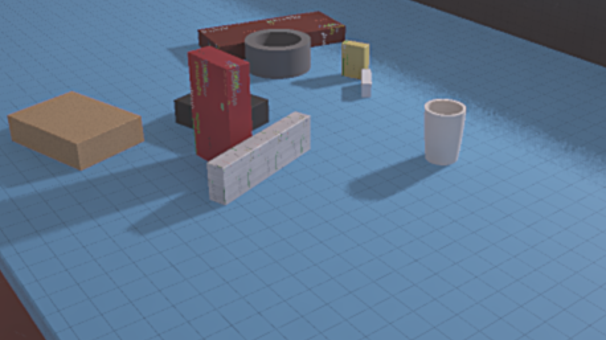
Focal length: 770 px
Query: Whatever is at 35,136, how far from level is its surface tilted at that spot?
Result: 90°
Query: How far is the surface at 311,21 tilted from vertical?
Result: 90°
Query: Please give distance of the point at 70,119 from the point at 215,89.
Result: 8.4 inches
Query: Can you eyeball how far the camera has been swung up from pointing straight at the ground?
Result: 61°
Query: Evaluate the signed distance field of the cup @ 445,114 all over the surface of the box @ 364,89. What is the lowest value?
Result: 7.2 inches
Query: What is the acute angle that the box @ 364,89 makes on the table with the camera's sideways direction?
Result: 87°
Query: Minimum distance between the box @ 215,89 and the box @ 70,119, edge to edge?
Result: 3.2 inches
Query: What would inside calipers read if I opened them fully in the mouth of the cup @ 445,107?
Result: 1.8 inches
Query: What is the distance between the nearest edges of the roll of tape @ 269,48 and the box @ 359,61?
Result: 2.2 inches
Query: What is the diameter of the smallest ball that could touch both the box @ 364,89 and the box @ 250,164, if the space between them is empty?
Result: 7.2 inches
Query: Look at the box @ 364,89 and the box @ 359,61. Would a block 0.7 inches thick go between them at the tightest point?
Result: No
